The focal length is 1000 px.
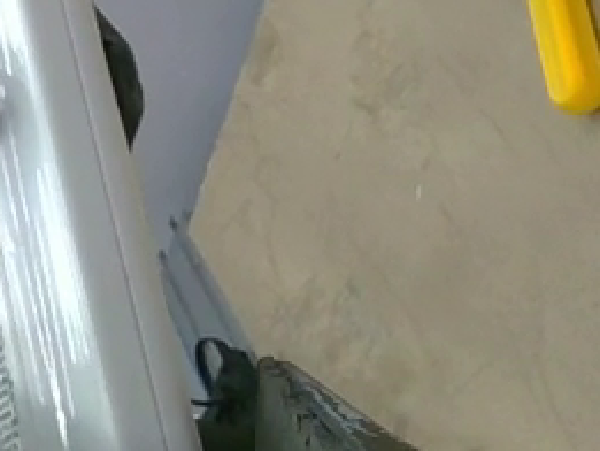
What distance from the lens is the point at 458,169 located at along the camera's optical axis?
1.487ft

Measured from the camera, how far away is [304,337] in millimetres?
550

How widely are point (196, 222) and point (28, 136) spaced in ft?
2.016

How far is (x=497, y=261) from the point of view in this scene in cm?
41.5

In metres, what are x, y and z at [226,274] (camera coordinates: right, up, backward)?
(-0.051, -0.033, -0.674)

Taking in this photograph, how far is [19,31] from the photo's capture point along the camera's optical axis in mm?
143

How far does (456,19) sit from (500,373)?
0.559 ft

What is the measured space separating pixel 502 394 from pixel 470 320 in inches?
1.47

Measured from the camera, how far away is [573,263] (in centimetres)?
37.5

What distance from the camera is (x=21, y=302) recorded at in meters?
0.131

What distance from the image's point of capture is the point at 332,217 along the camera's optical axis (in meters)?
0.550

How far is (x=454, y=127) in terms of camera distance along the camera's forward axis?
46.3cm

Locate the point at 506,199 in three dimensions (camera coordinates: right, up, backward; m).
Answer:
(0.078, 0.011, -0.418)

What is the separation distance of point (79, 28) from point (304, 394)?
64 mm

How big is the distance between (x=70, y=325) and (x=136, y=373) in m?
0.011

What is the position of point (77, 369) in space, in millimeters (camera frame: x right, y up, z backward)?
(-28, -18, -125)

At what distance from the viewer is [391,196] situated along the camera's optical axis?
0.497 meters

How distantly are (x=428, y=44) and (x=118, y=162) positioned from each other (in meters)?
0.378
